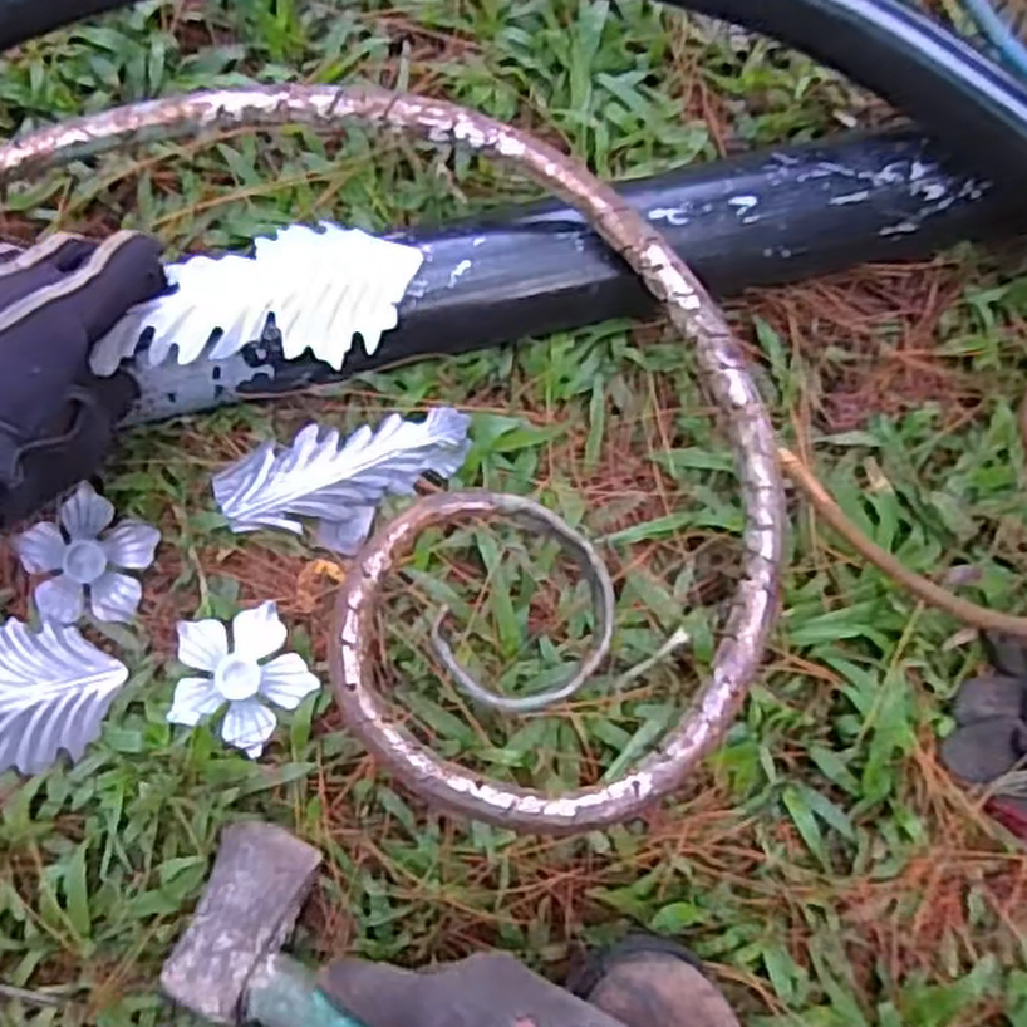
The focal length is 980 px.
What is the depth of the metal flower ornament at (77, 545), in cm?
55.3
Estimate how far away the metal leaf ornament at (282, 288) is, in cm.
50.8
